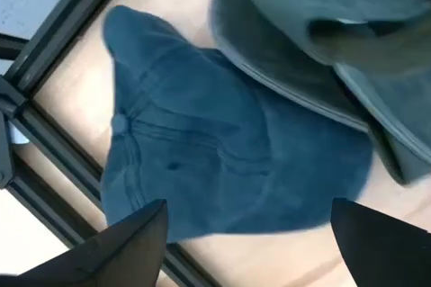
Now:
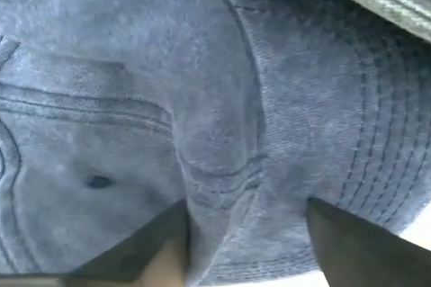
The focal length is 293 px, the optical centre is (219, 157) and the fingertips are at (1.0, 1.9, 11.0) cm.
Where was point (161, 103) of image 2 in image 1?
[214, 133]
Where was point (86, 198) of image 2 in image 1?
[169, 174]
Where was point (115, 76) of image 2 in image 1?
[193, 122]
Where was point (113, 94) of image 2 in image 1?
[190, 129]
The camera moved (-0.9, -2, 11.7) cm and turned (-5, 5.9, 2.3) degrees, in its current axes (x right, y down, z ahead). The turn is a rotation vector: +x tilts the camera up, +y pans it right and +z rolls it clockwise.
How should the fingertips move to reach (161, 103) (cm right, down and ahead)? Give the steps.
Same point in image 1: (214, 133)
Lens distortion: small, but the shift is too small to rely on once the turn is undone
Depth ≈ 10.4 cm
Right of the camera = (x - centre x) × depth / focal length = (161 - 219) × 10.4 / 293 = -2.1 cm
Down from the camera = (y - centre y) × depth / focal length = (103 - 157) × 10.4 / 293 = -1.9 cm
Offset = (right, down, depth) - fingertips = (-2.1, -1.9, 10.4) - (1.0, 1.9, 11.0) = (-3.1, -3.8, -0.6) cm
Between the fingers? no
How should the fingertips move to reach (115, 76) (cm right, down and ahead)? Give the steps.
Same point in image 1: (193, 122)
Lens distortion: small
Without the rotation = (193, 122) rotated by (5, -5.9, -2.3) degrees = (160, 97)
Shift in x = 160 - 115 = 45 px
Pixels from centre = 160 - 219 = -59 px
Depth = (focal length × move right - pixels from centre × move ahead) / shift = (293 × (-0.9) - (-59) × 11.7) / 45 = (-263.7 - (-690.3)) / 45 = 426.6 / 45 = 9.5 cm
Right of the camera = (x - centre x) × depth / focal length = (115 - 219) × 9.5 / 293 = -3.4 cm
Down from the camera = (y - centre y) × depth / focal length = (76 - 157) × 9.5 / 293 = -2.6 cm
Offset = (right, down, depth) - fingertips = (-3.4, -2.6, 9.5) - (1.0, 1.9, 11.0) = (-4.4, -4.5, -1.5) cm
Between the fingers? no
